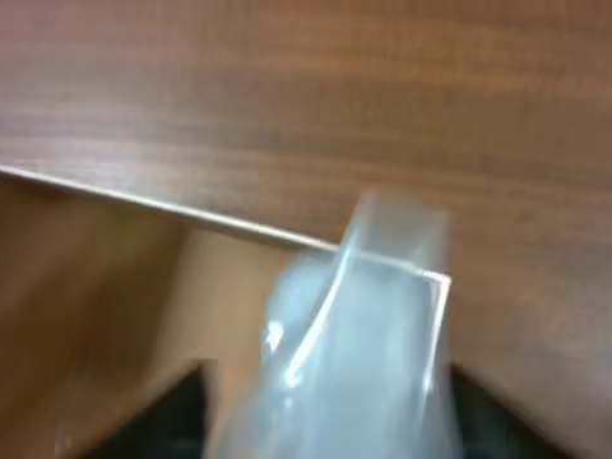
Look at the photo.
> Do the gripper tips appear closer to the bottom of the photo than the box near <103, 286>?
yes
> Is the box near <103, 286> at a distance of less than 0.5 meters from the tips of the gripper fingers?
yes
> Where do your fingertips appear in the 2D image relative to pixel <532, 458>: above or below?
above
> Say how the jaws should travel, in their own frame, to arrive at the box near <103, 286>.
left: 0.135 meters, then down: 0.058 meters, then forward: 0.129 meters
